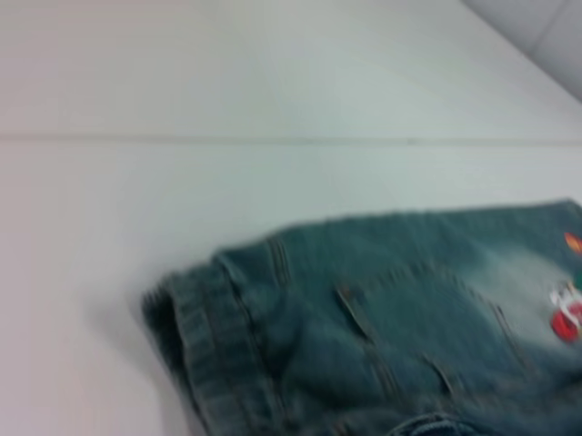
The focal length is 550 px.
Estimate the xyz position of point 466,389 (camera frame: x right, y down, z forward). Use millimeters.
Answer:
(109, 102, 337)

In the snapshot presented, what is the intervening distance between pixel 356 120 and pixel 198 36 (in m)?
0.185

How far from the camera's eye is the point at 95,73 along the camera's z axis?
0.459 metres

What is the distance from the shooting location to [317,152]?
1.656ft

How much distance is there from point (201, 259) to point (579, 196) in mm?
497

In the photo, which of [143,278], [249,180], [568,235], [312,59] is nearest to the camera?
[143,278]

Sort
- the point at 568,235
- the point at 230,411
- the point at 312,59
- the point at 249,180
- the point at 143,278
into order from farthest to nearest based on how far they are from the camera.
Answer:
the point at 312,59, the point at 568,235, the point at 249,180, the point at 143,278, the point at 230,411

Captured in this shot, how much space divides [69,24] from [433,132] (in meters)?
0.388

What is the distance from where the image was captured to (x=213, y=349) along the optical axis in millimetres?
278

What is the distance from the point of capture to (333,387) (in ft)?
0.934

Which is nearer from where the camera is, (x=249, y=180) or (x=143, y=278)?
(x=143, y=278)

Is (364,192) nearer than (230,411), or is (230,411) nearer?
(230,411)

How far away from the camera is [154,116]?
1.464 feet

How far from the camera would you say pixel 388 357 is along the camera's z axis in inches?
12.31

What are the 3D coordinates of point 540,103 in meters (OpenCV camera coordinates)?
(0.384, -0.178, 0.842)

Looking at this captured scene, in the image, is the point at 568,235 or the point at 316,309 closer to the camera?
the point at 316,309

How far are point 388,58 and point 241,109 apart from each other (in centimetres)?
31.4

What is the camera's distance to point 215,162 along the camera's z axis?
0.434m

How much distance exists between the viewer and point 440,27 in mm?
931

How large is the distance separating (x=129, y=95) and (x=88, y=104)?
0.129 ft

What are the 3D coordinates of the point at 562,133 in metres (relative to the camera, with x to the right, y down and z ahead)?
(0.388, -0.123, 0.783)

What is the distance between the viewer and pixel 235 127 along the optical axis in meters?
0.481

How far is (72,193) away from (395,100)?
0.417m
